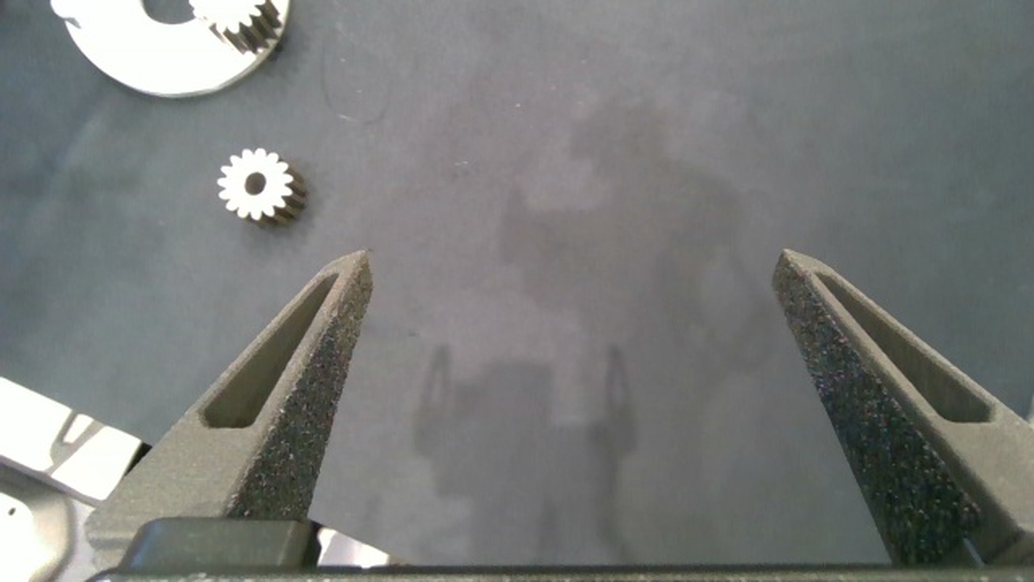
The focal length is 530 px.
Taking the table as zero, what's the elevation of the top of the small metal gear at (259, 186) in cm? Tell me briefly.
Its top is 2.5 cm up.

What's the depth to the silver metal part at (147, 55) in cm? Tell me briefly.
It's 32.5 cm away.

